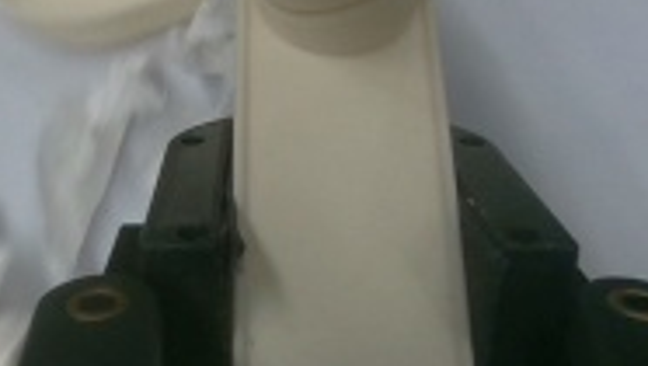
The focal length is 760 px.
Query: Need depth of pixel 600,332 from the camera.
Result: Approx. 0.071 meters
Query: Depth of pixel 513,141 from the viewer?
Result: Approx. 0.213 meters
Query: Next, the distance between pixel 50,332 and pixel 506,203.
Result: Approx. 0.050 meters
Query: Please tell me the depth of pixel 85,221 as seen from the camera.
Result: Approx. 0.189 meters
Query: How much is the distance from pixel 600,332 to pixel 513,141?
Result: Approx. 0.147 meters
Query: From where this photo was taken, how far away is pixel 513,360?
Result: Approx. 0.082 meters
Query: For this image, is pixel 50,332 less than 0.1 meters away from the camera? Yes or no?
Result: Yes
